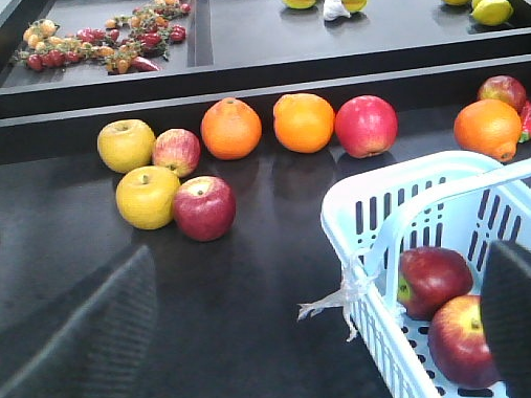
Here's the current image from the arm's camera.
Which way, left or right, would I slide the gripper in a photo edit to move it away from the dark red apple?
Left
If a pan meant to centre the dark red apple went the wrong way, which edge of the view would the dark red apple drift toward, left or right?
Right
